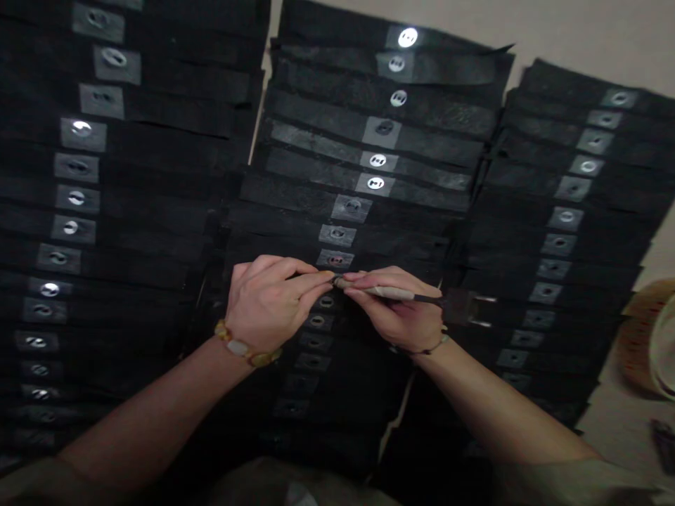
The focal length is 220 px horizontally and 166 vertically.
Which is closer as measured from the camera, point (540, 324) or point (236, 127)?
point (236, 127)

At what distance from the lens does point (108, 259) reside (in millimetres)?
187

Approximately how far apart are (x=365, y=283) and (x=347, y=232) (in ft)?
0.262

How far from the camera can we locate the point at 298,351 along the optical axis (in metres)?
0.262

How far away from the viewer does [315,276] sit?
22.4 cm

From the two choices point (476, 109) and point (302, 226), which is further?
point (476, 109)

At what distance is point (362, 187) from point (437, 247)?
134 millimetres

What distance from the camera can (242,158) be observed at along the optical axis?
8.59 inches

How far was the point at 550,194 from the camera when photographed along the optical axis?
0.338 meters

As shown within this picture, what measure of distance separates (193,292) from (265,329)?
10.6 centimetres

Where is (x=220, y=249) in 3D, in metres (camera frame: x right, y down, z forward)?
(-0.125, -0.004, 0.220)

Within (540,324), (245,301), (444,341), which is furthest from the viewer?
(540,324)

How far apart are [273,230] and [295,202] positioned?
0.048 meters

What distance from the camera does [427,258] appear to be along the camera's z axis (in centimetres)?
30.1

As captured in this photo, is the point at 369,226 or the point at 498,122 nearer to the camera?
the point at 369,226

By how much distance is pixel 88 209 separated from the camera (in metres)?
0.174

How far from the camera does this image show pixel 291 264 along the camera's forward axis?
0.710 ft

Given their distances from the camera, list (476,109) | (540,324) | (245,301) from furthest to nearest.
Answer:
(540,324) → (476,109) → (245,301)

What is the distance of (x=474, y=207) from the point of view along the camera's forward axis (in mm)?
305

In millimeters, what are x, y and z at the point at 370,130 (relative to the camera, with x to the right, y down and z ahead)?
(33, -179, 256)

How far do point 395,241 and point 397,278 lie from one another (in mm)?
83

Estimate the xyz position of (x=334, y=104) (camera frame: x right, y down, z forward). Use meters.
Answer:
(-0.004, -0.209, 0.240)

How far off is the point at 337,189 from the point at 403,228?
97 millimetres
